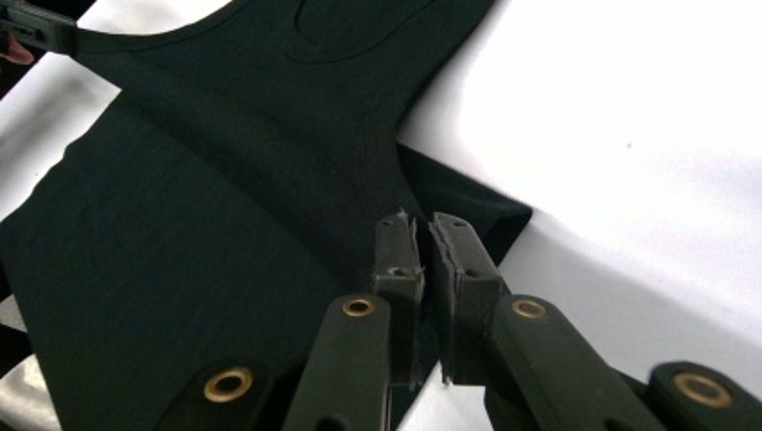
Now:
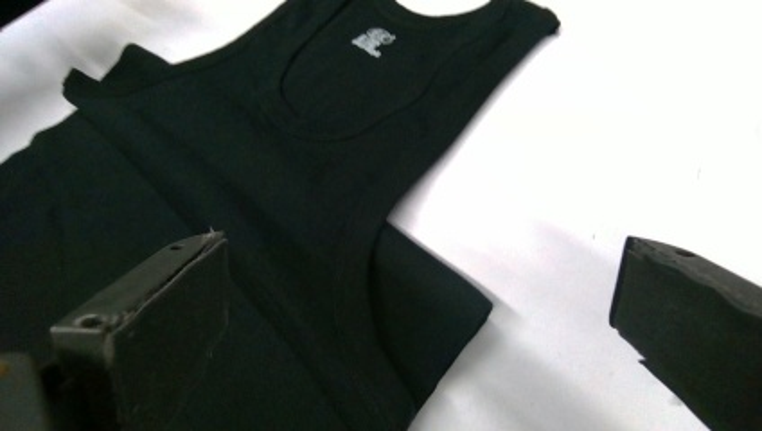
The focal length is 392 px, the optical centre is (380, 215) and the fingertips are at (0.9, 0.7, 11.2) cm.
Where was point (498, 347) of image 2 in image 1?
[541, 247]
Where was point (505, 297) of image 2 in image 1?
[540, 206]
